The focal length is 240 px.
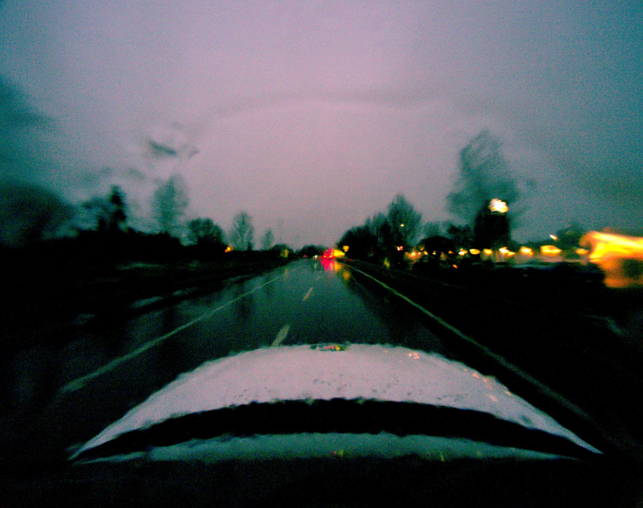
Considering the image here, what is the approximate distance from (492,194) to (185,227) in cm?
1823

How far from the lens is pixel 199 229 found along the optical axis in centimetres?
1703

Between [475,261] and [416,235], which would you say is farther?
[416,235]

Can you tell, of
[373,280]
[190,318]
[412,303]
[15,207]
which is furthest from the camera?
[15,207]

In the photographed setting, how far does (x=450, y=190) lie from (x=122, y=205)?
40.8 m

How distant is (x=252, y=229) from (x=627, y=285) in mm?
34231

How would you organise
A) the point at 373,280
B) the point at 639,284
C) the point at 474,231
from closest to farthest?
the point at 474,231
the point at 373,280
the point at 639,284

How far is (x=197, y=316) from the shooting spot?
588cm

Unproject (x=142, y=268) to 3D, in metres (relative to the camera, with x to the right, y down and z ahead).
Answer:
(-31.75, 2.77, 41.53)

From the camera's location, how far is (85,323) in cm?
718

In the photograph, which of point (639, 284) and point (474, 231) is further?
point (639, 284)

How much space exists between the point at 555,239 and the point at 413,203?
134ft

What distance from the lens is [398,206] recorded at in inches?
862

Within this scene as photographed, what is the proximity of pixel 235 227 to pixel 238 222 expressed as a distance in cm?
82

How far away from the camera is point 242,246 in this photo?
105 ft

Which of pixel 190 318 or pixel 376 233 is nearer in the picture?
pixel 190 318

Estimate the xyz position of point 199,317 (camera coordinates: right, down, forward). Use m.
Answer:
(-3.09, 1.57, 5.88)

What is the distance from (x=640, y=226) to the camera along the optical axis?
79.4 feet

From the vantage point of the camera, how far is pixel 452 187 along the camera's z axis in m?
10.7

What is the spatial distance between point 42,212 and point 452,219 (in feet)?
109

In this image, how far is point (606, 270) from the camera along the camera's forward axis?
58.2 ft

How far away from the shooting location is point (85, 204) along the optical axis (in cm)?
3164

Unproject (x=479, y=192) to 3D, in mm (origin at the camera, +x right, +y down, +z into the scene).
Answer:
(6355, -2444, 9949)
